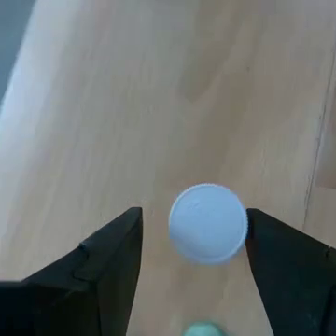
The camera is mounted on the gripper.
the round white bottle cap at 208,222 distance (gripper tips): 0.010 meters
